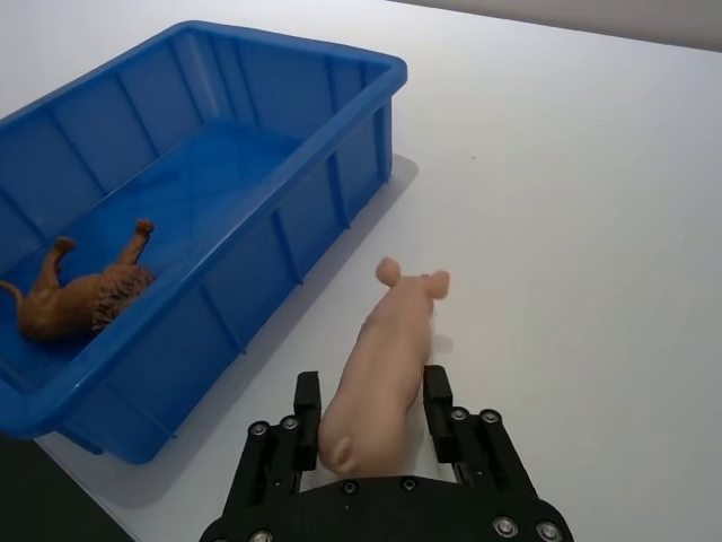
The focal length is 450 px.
(1) Camera-to-brown toy seen at 73,298 range?
Solution: It's 0.20 meters away.
(2) Given pixel 203,338 and the table seen at 587,226, return the one closer to the camera.
Solution: Should be pixel 203,338.
(3) the depth at the box seen at 340,62?
Solution: Close to 0.26 meters.
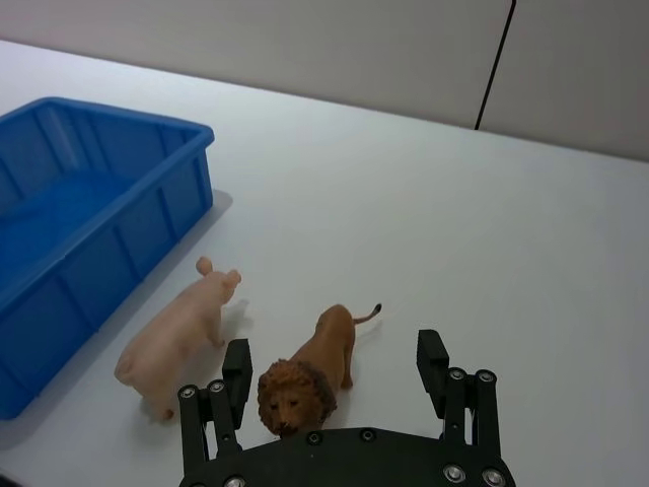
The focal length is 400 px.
(4) Camera-to-pixel 340,443 range?
Solution: It's 0.11 meters away.
(5) Given the box seen at 152,223 and the pink pig seen at 176,340, return the one closer to the camera.
Solution: Should be the pink pig.
(6) the depth at the tabletop seen at 457,223?
Solution: Close to 0.36 meters.
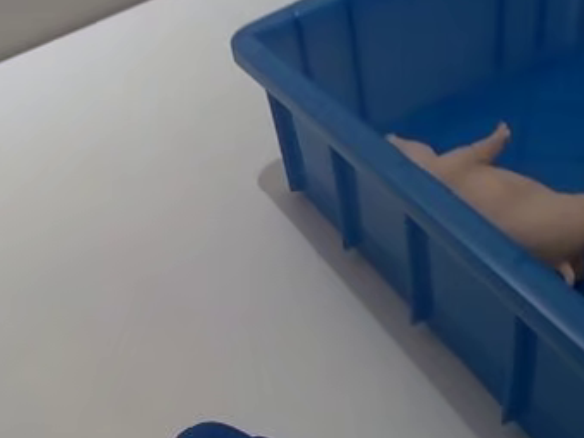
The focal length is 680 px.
(7) Camera-to-pixel 333,383 range?
Solution: It's 0.22 meters away.
(8) Given pixel 171,375 and pixel 257,159, return the one closer to the camera.
Solution: Should be pixel 171,375.
(9) the depth at pixel 164,199?
Solution: Close to 0.31 meters.
